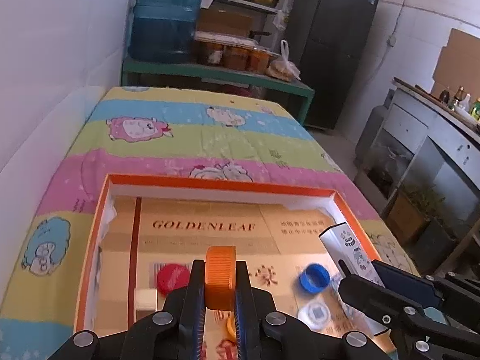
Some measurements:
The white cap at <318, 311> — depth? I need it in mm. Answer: Approximately 209 mm
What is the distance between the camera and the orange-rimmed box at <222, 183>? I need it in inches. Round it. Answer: Approximately 12 in
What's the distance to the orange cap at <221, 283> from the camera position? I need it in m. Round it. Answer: Approximately 0.10 m
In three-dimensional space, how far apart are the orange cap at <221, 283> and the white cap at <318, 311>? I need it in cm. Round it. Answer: Approximately 16 cm
